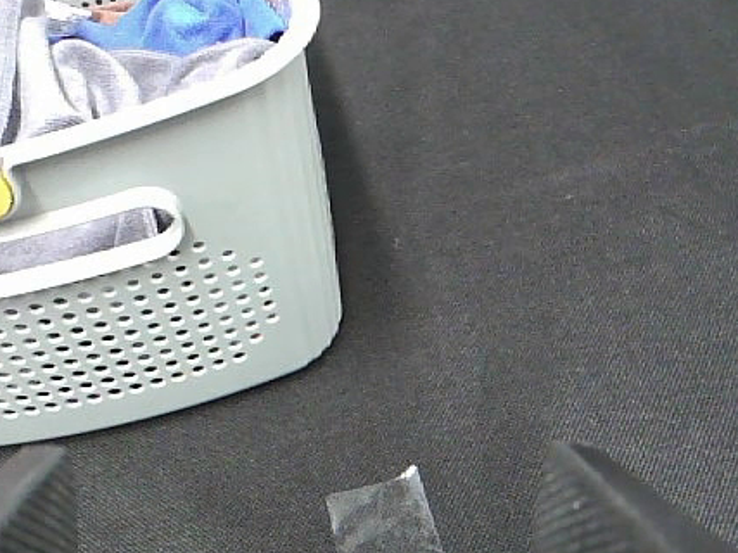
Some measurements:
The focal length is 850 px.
### Between the bright blue cloth at pixel (189, 12) and the grey perforated basket at pixel (102, 339), what's closest to the camera?
a: the bright blue cloth
b: the grey perforated basket
b

### Distance from the spot at pixel (11, 57) to the grey perforated basket at pixel (102, 339)?
a: 0.241 m
b: 0.160 m
b

### Find the distance between the spot at pixel (11, 57) and the camera.
a: 0.418 m
b: 0.593 m
a

### So which is further, the grey-lavender towel at pixel (40, 87) or the spot at pixel (118, 125)?
a: the spot at pixel (118, 125)
b: the grey-lavender towel at pixel (40, 87)
b

### what's the real distance the spot at pixel (545, 192) to the bright blue cloth at pixel (189, 12)
a: 0.829 m
b: 0.125 m
c: 0.441 m
d: 0.235 m
d

### Can you tell how far the spot at pixel (40, 496) is from the camera?
a: 0.102 m
b: 0.145 m
a

### Find the distance between the spot at pixel (386, 38) and the camera.
a: 0.621 m
b: 1.209 m
a

### How do the spot at pixel (64, 467) and the spot at pixel (120, 222) compare, which is closer to the camera?
a: the spot at pixel (120, 222)
b: the spot at pixel (64, 467)
b

